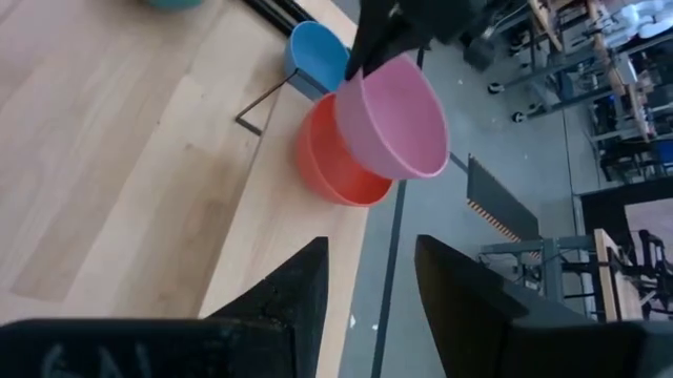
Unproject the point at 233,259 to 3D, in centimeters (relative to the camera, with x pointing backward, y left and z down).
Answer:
(-36.9, 11.3, 7.5)

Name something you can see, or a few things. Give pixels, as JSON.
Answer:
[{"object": "red bowl", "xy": [331, 158]}]

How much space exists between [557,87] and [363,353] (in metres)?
3.804

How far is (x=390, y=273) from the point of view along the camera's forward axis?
1.963 m

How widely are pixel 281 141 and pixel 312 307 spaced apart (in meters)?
0.384

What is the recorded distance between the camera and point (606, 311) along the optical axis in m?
1.929

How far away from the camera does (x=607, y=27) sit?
107.30 inches

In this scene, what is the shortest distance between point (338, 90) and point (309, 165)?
0.091 m

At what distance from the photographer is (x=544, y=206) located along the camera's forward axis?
3738mm

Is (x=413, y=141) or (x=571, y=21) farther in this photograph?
(x=571, y=21)

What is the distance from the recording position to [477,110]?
3.152m

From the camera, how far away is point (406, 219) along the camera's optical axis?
84.75 inches

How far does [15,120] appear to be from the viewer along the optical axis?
0.383 metres

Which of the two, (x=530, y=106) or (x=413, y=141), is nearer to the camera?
(x=413, y=141)

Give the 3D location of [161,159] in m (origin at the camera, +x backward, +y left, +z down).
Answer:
(-0.479, 0.250, -0.045)

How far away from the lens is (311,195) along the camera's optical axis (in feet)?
1.494

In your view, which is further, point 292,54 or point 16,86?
point 292,54

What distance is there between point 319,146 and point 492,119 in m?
3.356
